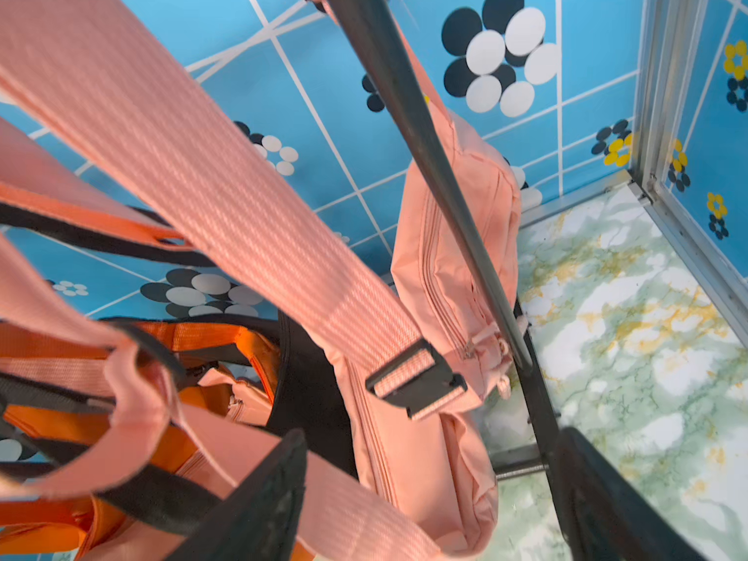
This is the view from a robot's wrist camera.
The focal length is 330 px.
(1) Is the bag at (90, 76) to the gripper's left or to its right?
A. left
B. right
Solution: A.
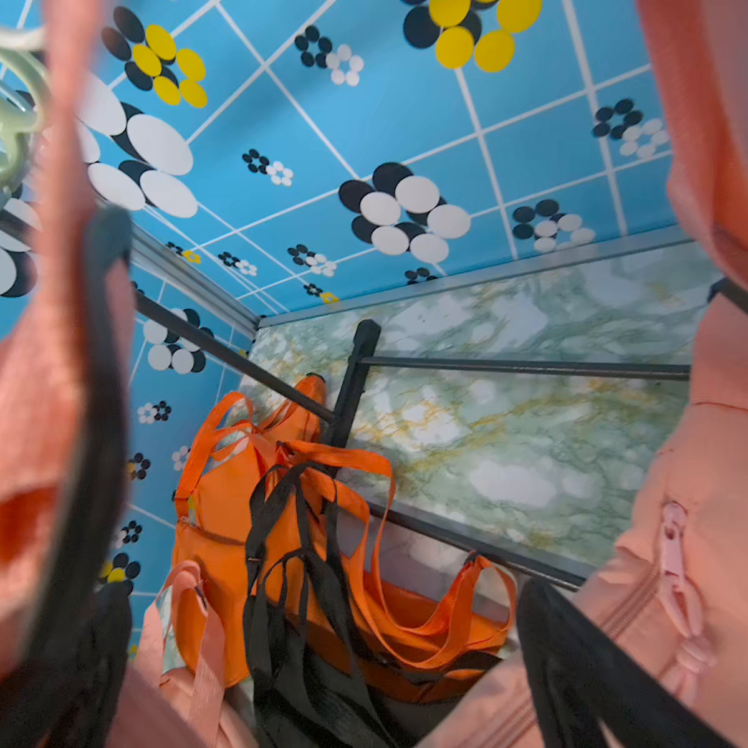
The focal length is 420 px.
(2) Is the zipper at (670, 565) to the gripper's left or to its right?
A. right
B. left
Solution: A.
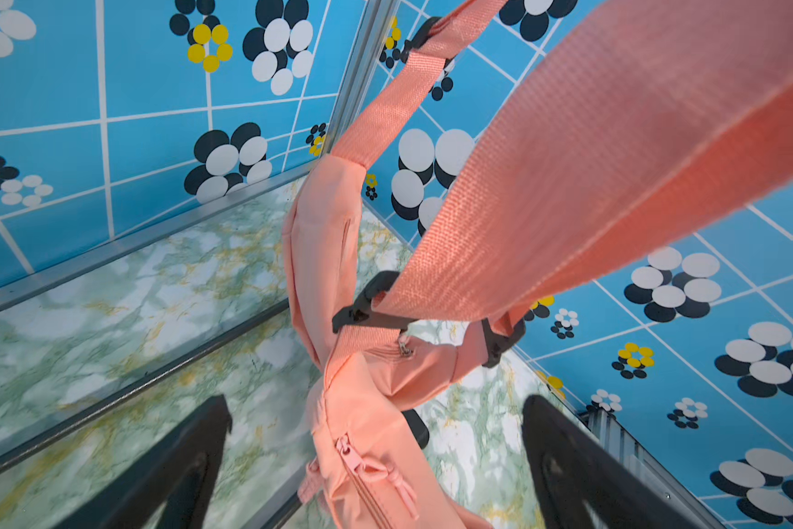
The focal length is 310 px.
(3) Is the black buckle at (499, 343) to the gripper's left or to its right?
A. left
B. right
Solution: B.
